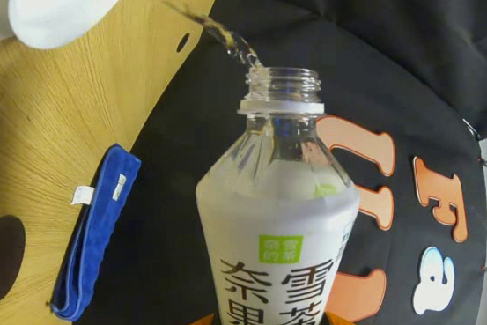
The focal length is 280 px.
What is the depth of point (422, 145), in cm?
86.7
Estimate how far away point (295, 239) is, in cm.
7.6
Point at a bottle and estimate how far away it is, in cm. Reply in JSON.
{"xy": [275, 192], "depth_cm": 7.7}
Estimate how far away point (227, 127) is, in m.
0.582
